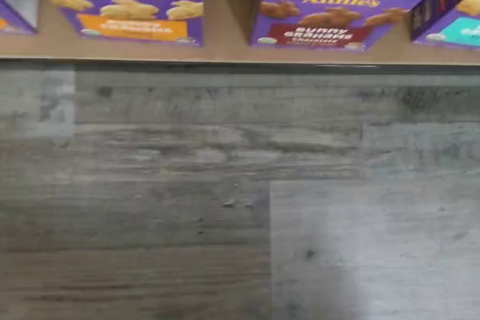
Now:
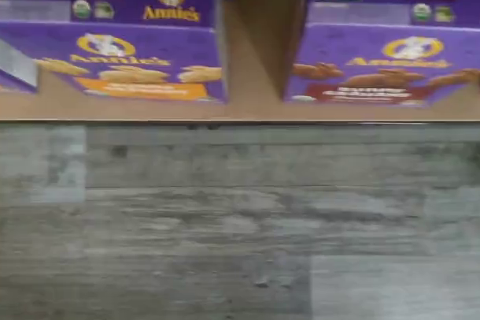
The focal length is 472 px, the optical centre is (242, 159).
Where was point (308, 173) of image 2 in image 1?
[268, 112]
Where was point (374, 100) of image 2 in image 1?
[323, 42]
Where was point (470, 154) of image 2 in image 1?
[402, 97]
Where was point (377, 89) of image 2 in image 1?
[326, 29]
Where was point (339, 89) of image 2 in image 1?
[296, 29]
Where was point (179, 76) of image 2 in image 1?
[167, 11]
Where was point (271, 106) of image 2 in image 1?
[239, 50]
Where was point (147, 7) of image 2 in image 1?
out of view
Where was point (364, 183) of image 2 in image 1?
[315, 120]
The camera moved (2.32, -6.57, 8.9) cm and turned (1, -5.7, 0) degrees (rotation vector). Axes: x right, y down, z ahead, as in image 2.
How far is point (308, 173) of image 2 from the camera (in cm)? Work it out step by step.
Match in image 1: (268, 112)
Lens distortion: small
Without the rotation = (268, 112) rotated by (-1, 5.7, 0) degrees = (315, 120)
Parallax in y = 120 − 173 = -53 px
Pixels from centre = 120 − 159 = -39 px
Depth = (focal length × move down − pixels from centre × move ahead) / parallax = (472 × (-6.57) − (-39) × 8.9) / (-53) = (-3101.04 − (-347.1)) / (-53) = -2753.94 / (-53) = 52.0 cm
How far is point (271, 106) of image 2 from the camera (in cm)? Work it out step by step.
Match in image 1: (239, 50)
Lens distortion: small
Without the rotation = (239, 50) rotated by (-1, 5.7, 0) degrees = (286, 58)
Parallax in y = 58 − 106 = -48 px
Pixels from centre = 58 − 159 = -101 px
Depth = (focal length × move down − pixels from centre × move ahead) / parallax = (472 × (-6.57) − (-101) × 8.9) / (-48) = (-3101.04 − (-898.9)) / (-48) = -2202.14 / (-48) = 45.9 cm
